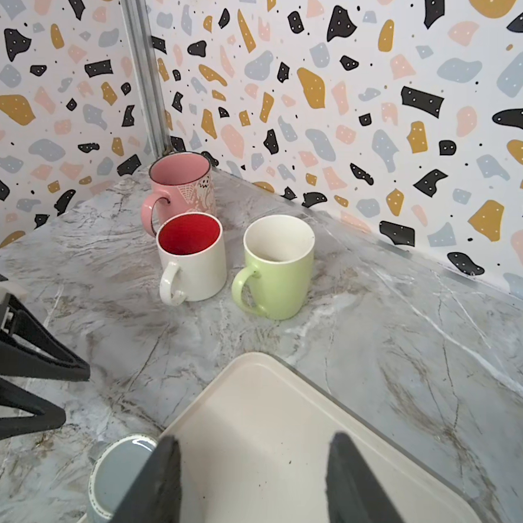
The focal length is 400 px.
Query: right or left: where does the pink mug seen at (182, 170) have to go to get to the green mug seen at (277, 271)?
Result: right
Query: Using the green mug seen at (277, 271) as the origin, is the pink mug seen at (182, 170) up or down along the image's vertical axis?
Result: up
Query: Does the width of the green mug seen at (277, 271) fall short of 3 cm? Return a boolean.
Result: false
